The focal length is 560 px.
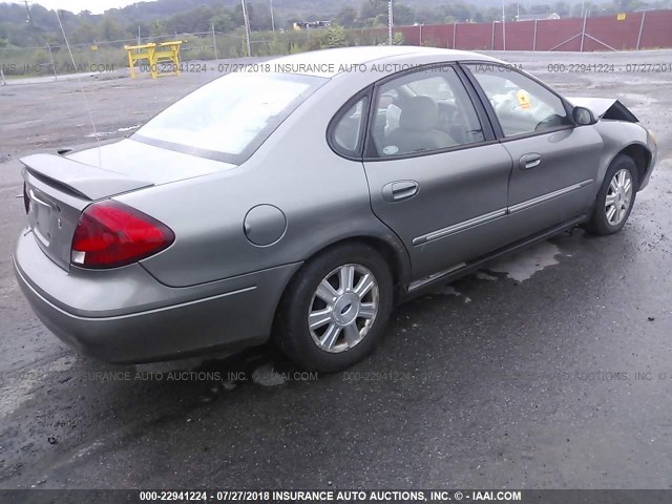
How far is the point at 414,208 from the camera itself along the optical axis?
3.07 meters

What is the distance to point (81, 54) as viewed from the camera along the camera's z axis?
83.1 ft

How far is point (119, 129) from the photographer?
10.1 meters

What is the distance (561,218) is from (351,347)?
206 cm

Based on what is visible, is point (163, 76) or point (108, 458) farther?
point (163, 76)

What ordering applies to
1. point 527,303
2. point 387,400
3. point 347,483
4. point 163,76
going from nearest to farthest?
point 347,483
point 387,400
point 527,303
point 163,76

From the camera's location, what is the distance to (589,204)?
14.3 feet

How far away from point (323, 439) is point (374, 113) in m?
1.68

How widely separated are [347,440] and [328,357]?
520 millimetres

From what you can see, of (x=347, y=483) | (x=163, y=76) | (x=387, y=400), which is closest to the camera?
(x=347, y=483)

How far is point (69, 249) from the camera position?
2453mm

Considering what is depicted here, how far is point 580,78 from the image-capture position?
1603 centimetres

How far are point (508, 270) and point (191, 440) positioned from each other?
264 centimetres

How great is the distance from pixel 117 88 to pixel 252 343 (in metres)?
18.1

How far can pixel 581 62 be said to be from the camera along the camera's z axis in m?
22.1

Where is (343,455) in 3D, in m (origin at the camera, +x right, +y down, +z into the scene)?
(0.03, 0.89, 2.45)

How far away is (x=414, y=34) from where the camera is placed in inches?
1577

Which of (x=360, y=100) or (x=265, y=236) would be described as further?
(x=360, y=100)

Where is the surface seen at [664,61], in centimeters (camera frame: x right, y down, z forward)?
(1222, -710, 2088)

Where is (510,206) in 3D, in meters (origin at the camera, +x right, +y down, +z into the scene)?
(1.14, -0.30, 3.64)

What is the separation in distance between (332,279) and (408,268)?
0.54 meters

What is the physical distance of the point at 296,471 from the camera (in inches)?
93.3

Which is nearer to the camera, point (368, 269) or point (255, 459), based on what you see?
point (255, 459)
